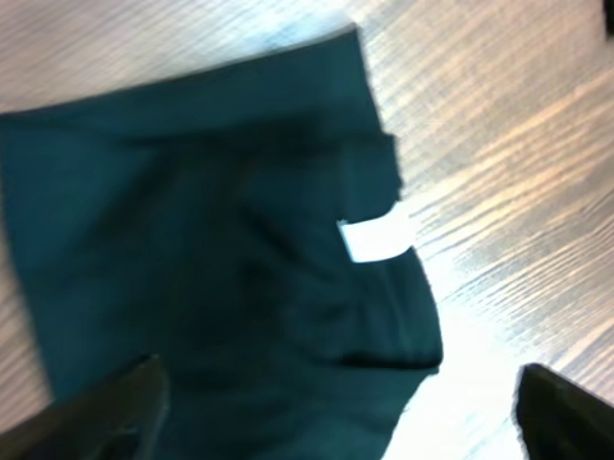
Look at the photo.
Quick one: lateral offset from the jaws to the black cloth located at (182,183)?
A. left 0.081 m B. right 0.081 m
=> A. left 0.081 m
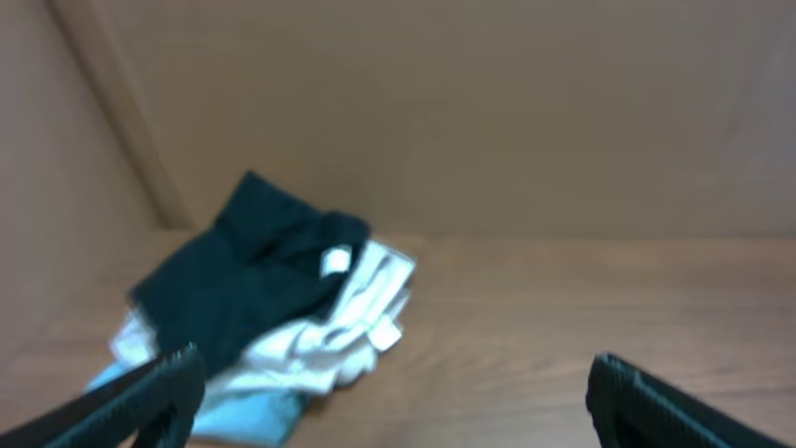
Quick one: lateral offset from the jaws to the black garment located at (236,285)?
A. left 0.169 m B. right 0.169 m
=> A. left 0.169 m
